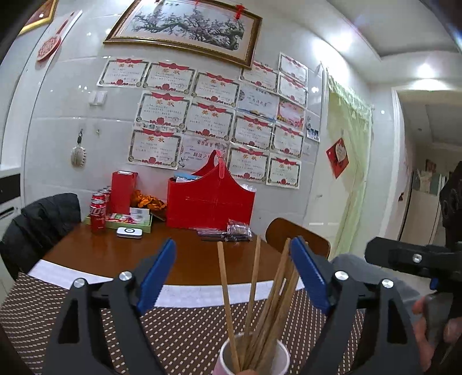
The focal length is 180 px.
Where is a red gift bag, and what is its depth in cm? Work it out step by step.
Location: (206, 202)
Endpoints: (168, 188), (248, 190)
Size in pixels = √((248 - 168)² + (190 - 188)²) = 80 px
Actual size ≈ 37.1 cm
Distance from the camera = focal length × actual size / size in pixels = 180 × 37.1 / 80 = 83.5 cm
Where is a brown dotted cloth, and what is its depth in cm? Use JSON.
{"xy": [186, 339], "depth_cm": 22.8}
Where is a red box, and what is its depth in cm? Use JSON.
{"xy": [124, 181], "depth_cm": 69.4}
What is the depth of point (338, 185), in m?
1.594
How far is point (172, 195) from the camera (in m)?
0.743
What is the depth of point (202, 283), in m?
0.415
